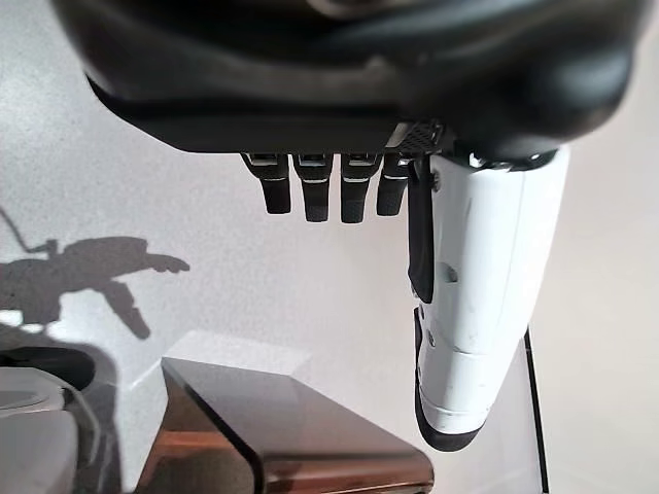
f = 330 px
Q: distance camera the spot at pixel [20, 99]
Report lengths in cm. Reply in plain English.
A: The distance between the lens and the spot at pixel [20, 99] is 52.2 centimeters.
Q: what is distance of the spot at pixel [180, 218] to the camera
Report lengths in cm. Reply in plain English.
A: In this image, the depth of the spot at pixel [180, 218] is roughly 64.4 centimeters.
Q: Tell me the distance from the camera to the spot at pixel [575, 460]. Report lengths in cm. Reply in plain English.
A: In camera coordinates, the spot at pixel [575, 460] has a depth of 142.7 centimeters.
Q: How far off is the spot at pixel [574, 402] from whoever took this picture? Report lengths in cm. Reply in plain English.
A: The spot at pixel [574, 402] is at a depth of 146.3 centimeters.
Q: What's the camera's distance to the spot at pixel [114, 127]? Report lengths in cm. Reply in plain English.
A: The spot at pixel [114, 127] sits 60.1 centimeters from the camera.
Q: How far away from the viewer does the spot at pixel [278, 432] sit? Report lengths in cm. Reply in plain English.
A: In camera coordinates, the spot at pixel [278, 432] has a depth of 36.7 centimeters.
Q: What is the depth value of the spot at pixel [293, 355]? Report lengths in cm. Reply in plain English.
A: The estimated depth of the spot at pixel [293, 355] from the camera is 76.6 centimeters.
